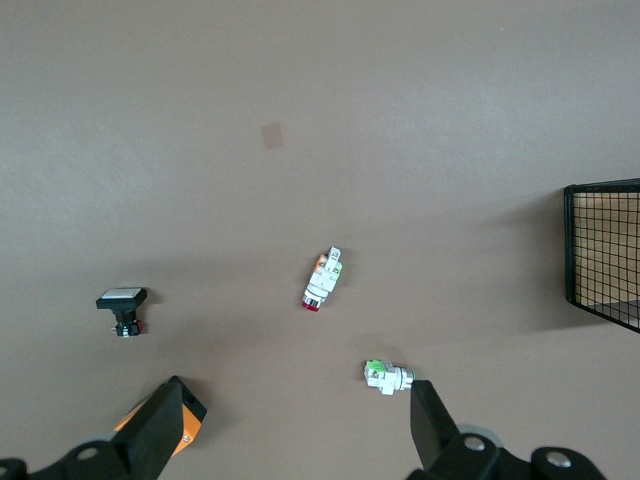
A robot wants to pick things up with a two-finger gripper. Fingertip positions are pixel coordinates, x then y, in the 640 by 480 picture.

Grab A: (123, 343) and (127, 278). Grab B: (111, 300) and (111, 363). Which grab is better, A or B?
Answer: A

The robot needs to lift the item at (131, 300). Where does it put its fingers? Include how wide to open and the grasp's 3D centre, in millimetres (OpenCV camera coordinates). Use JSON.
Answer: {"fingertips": [[101, 311], [155, 303]], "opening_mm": 71, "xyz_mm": [-251, 81, 498]}

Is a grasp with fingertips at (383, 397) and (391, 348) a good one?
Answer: Yes

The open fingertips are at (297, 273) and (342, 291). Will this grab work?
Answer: Yes

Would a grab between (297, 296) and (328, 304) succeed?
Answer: Yes

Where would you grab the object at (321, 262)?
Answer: [[304, 268], [339, 285]]

